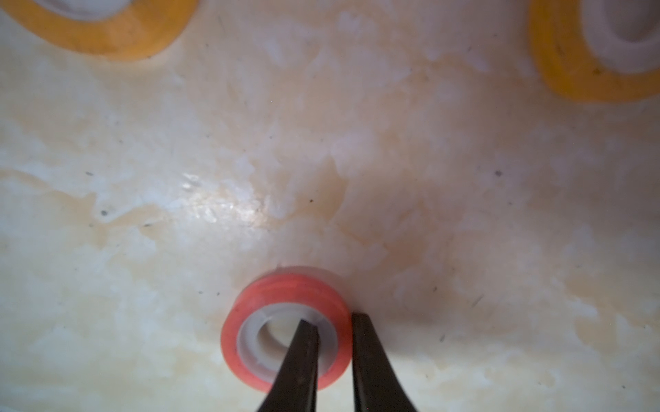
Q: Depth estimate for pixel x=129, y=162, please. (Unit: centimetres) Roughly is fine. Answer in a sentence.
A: Pixel x=129, y=162 lies at roughly 8 cm from the camera.
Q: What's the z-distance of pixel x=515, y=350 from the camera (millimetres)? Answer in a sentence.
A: In this image, the depth of pixel x=515, y=350 is roughly 109 mm.
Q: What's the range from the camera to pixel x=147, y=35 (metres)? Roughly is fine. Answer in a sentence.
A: From the viewpoint of this photo, pixel x=147, y=35 is 0.07 m away.
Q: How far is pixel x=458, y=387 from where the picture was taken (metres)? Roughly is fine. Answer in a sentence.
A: Relative to the camera, pixel x=458, y=387 sits at a depth of 0.12 m.
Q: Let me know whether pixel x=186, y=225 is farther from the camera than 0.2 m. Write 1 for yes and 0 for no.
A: 0
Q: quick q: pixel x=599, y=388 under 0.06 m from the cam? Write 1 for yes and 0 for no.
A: 0
